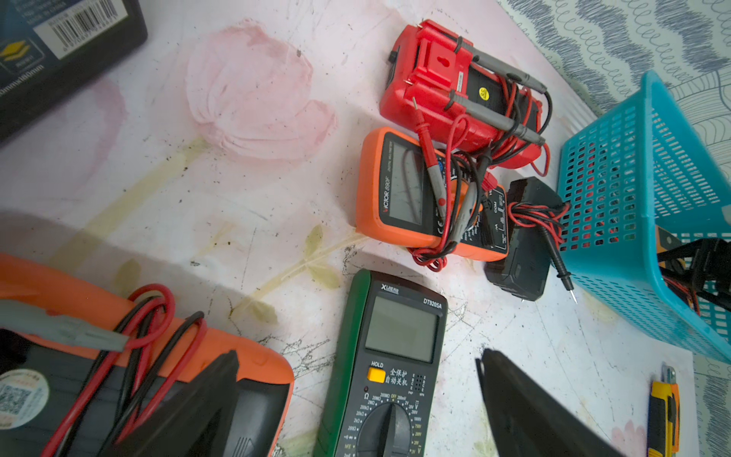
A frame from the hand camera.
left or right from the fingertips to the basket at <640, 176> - right
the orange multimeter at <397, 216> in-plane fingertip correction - 2.7 centimeters to the right; 0.6 centimeters up
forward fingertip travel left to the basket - 18.6 centimeters
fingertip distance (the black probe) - 26.5 centimeters
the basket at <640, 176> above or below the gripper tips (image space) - above
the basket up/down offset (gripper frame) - 1.0 centimeters up
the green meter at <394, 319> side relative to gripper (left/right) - right
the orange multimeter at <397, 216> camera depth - 18.9 centimeters
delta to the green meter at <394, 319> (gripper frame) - 2.6 centimeters to the right; 6.3 centimeters down; 8.2 centimeters forward
